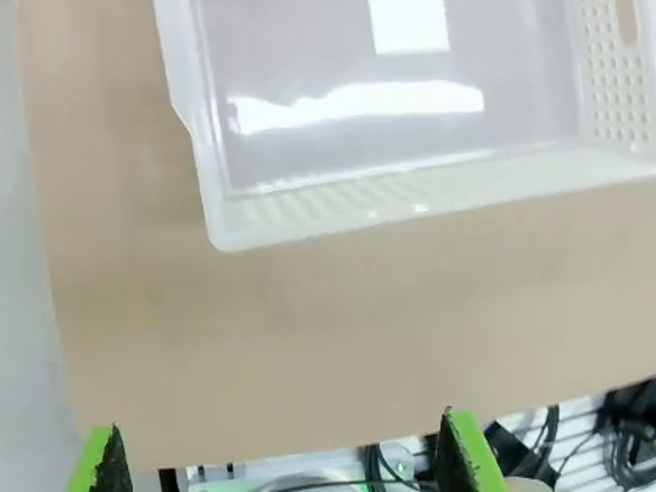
What's the camera depth reading for the surface at (300, 125) in m?
Answer:
0.335 meters
Depth reading at the surface at (141, 241) in m?
Answer:
0.328 meters
camera to the surface at (419, 491) distance pls
Measure in m.
Answer:
0.575 meters
Check whether the distance from the camera to the surface at (347, 364) exceeds 0.2 meters. Reply YES or NO.
Answer:
YES
Checking: how far is the surface at (369, 55) from my camera right now in m?
Answer:
0.335 meters
Say how far the surface at (141, 241) is from the surface at (419, 491). Measure in m.
Answer:
0.425 meters
Say the depth of the surface at (480, 77). Measure in m.
Answer:
0.355 meters
In this picture, how far from the camera is the surface at (461, 5) in m?
Answer:
0.341 meters
